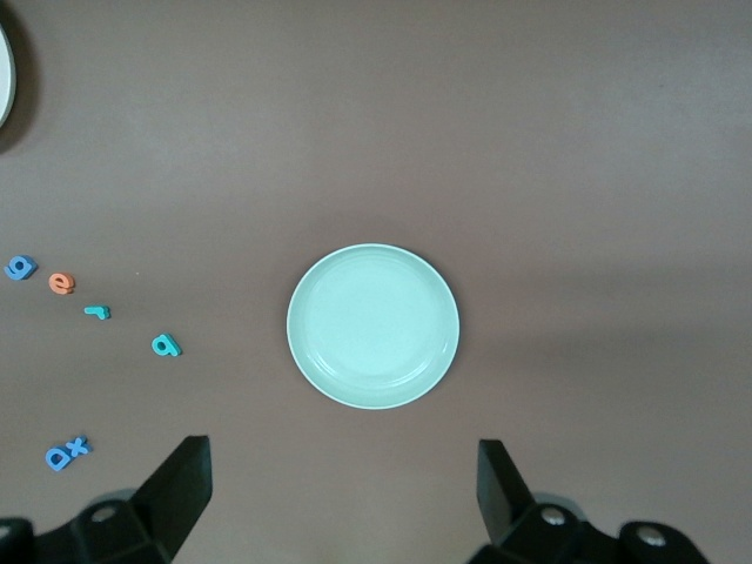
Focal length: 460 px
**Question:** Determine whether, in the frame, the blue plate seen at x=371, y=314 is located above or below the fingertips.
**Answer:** above

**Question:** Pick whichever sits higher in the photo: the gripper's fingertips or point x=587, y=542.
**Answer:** the gripper's fingertips

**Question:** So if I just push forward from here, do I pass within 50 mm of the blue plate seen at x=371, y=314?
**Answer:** yes

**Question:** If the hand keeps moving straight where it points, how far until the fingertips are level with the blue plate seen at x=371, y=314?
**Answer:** about 375 mm

